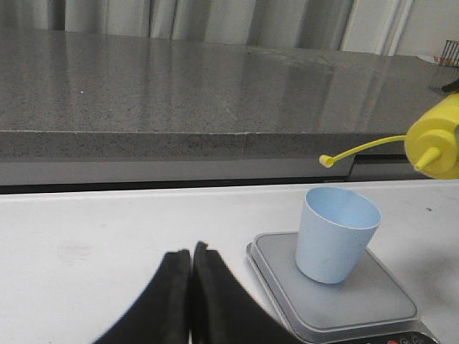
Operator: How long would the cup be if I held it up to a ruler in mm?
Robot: 102
